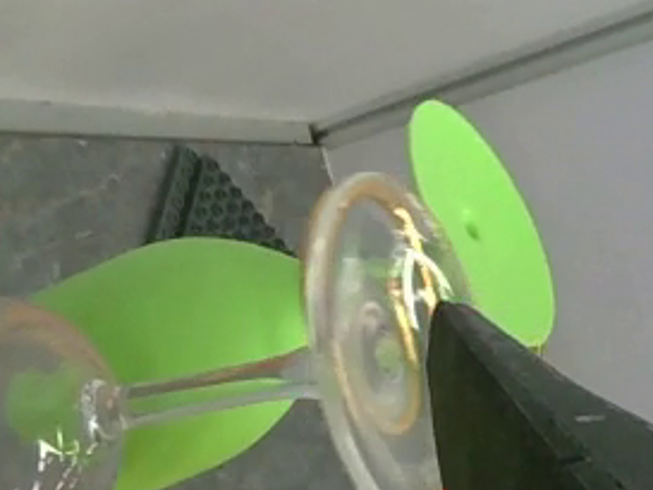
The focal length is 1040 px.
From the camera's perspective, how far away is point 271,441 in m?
0.788

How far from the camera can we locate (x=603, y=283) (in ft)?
3.094

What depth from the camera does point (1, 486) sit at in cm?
24.1

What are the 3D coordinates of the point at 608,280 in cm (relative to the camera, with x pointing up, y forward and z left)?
(-3.0, 94.2, -24.6)

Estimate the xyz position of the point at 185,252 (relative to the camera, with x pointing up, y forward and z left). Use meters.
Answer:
(-0.002, 0.332, 0.046)

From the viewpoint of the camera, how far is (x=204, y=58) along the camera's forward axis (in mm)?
679

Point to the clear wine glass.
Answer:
(214, 383)

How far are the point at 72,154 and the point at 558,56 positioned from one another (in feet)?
1.540

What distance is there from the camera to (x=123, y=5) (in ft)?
1.776

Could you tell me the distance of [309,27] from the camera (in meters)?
0.683

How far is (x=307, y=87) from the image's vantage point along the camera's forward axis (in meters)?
0.848

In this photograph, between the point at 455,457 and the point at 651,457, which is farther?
the point at 455,457

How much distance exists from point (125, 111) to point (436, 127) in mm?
474

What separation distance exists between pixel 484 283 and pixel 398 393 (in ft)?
0.330

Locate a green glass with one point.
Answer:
(477, 218)

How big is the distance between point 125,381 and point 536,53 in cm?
70.0

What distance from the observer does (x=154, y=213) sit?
0.728 m
